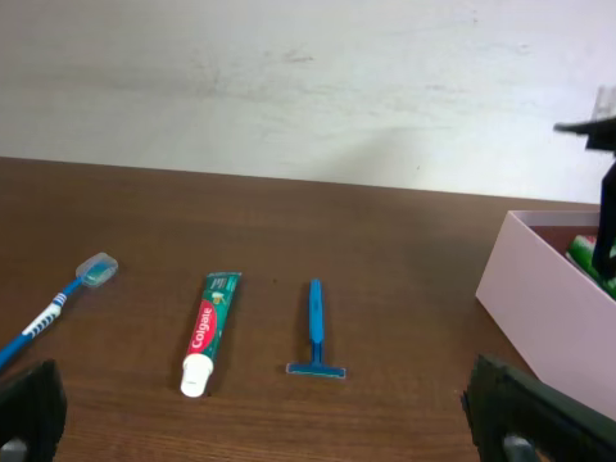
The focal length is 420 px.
Relative to the end effector, the toothbrush falls on the left.
Along where the gripper points, the separation between its tips and the toothbrush is 6.9 inches.
